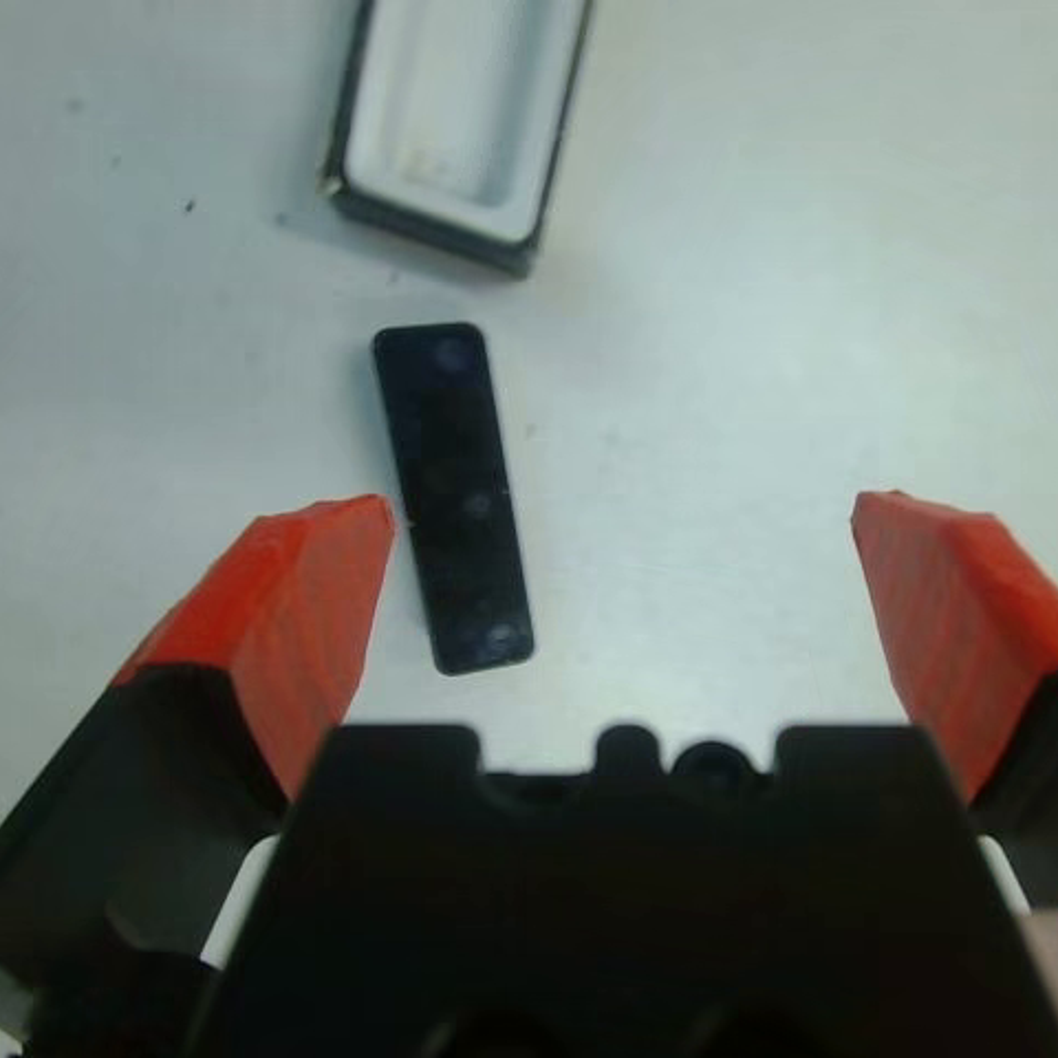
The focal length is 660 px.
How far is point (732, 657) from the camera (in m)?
0.217
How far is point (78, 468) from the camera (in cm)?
15.9
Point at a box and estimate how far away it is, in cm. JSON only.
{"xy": [459, 122], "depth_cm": 16.3}
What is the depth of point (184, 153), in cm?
15.1
